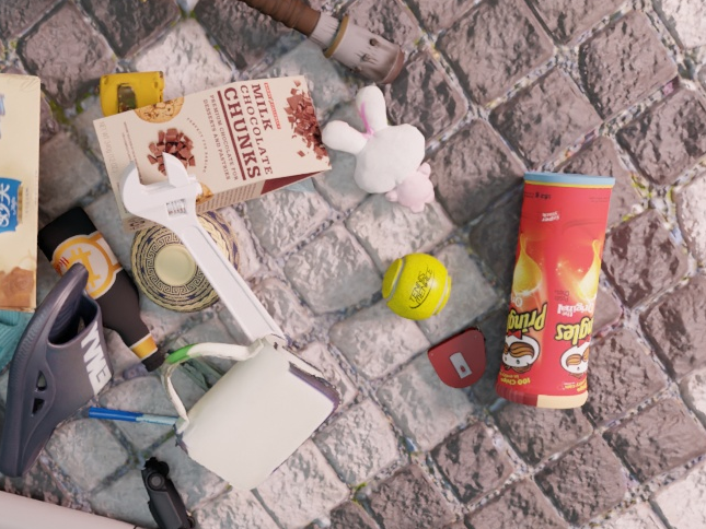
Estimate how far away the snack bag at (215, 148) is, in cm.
95.5
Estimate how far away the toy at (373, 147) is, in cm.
96.6
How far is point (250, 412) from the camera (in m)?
0.97
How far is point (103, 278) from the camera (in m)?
1.00
